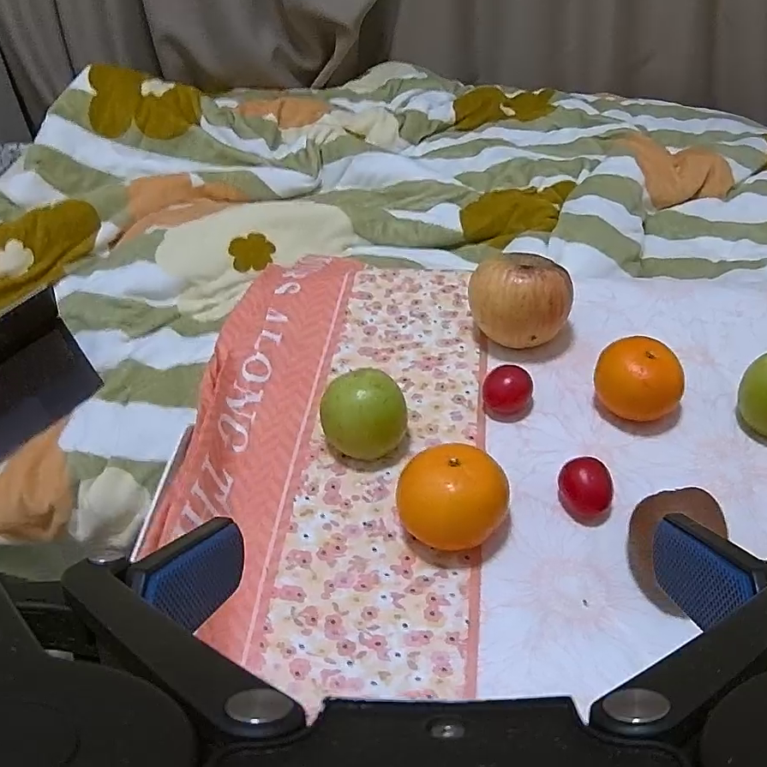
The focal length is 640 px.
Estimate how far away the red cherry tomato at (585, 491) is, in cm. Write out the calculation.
True size ≈ 3.4 cm
Endpoints: (585, 457), (585, 518)
Size in the image = 518 − 457 = 61 px
Depth = focal length × true size / size in the image = 640 × 3.4 / 61 = 35.7 cm
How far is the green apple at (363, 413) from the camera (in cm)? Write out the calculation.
True size ≈ 5.2 cm
Endpoints: (349, 371), (378, 458)
Size in the image = √((378 − 349)² + (458 − 371)²) = 92 px
Depth = focal length × true size / size in the image = 640 × 5.2 / 92 = 36.2 cm
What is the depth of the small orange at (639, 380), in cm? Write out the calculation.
True size ≈ 5.3 cm
Endpoints: (639, 336), (639, 421)
Size in the image = 421 − 336 = 85 px
Depth = focal length × true size / size in the image = 640 × 5.3 / 85 = 39.9 cm
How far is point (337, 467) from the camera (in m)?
0.375
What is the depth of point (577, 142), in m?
1.112
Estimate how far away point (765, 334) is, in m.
0.463
